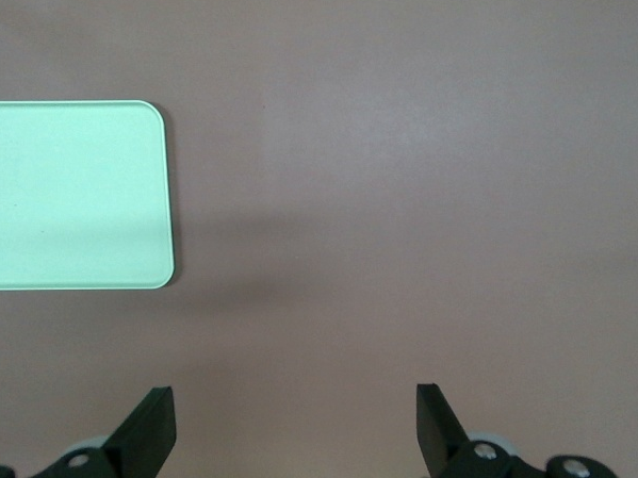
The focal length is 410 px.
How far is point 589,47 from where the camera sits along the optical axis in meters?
0.550

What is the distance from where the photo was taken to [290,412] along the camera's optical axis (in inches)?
25.45

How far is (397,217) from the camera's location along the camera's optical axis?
23.34 inches

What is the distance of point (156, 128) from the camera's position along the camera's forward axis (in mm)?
571

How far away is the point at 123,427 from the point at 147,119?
1.742 feet

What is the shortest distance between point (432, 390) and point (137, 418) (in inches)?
3.75

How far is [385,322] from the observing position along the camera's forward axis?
0.619 meters

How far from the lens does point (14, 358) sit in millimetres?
636

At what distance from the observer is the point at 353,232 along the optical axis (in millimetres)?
597

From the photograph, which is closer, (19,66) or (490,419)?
(19,66)

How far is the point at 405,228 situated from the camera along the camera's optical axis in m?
0.595

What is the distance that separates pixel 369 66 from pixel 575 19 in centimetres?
28.2

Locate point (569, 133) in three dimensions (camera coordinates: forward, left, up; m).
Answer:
(0.569, -0.350, 0.148)

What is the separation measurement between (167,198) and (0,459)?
0.515m

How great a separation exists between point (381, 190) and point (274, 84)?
208 millimetres

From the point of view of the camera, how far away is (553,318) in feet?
2.019

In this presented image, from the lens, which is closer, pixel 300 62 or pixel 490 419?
pixel 300 62

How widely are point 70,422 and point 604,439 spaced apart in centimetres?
85.4

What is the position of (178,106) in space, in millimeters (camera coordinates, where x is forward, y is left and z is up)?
(570, 194, 182)

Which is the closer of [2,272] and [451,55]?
[451,55]

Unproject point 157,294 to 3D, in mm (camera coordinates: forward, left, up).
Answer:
(617, 242, -83)
